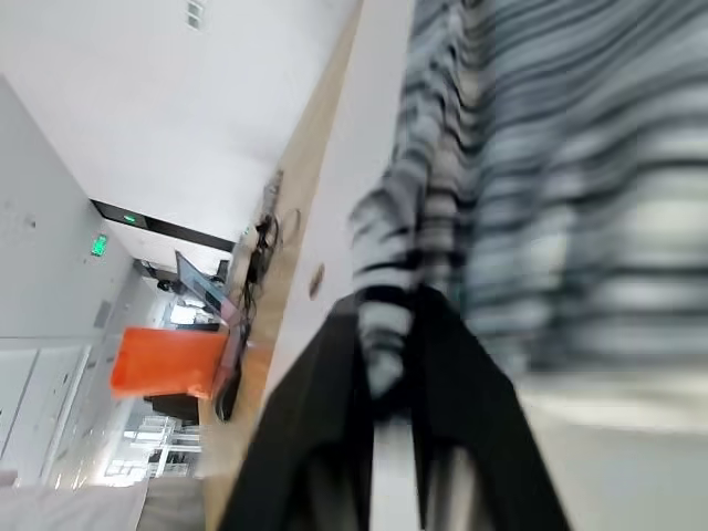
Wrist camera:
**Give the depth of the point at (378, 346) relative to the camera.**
0.067 m.

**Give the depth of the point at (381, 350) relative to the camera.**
0.067 m.

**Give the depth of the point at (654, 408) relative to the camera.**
0.115 m.

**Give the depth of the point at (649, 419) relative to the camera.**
0.117 m.

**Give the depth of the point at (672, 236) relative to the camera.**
0.116 m.

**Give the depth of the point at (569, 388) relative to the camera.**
0.129 m.

